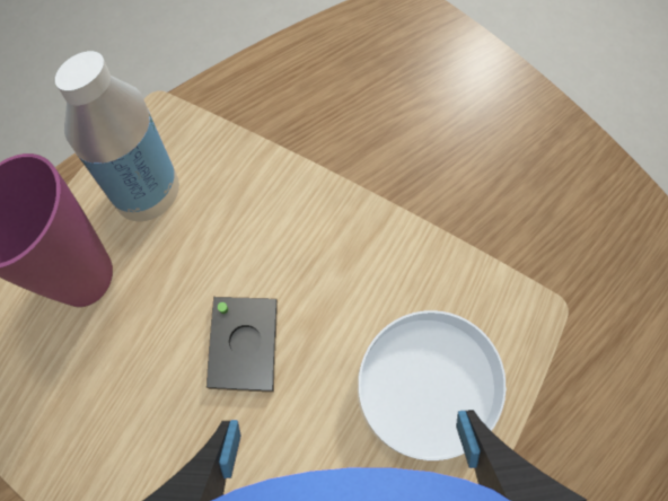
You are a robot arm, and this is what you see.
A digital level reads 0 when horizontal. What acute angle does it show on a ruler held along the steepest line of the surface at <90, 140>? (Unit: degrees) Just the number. 62
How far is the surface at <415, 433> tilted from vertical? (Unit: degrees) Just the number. 90
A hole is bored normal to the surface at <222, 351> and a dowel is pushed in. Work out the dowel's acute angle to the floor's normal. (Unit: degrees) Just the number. 1
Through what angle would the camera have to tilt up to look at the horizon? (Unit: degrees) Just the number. 66
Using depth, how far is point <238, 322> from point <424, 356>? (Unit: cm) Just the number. 12
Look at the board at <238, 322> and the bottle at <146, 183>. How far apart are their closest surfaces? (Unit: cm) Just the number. 8
